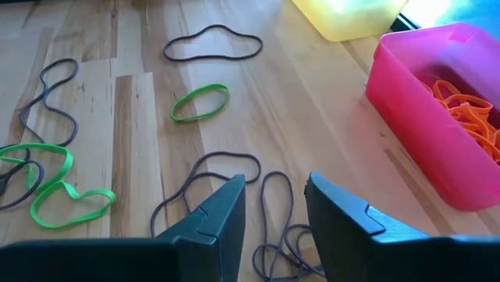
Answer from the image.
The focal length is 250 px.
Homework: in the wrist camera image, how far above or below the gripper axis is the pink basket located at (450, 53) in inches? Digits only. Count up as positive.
1.9
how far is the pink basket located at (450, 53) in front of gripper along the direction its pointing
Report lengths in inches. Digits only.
8.9
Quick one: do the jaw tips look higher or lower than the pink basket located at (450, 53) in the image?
lower
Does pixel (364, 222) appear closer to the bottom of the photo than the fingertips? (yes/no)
yes
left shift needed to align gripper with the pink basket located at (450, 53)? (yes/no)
no
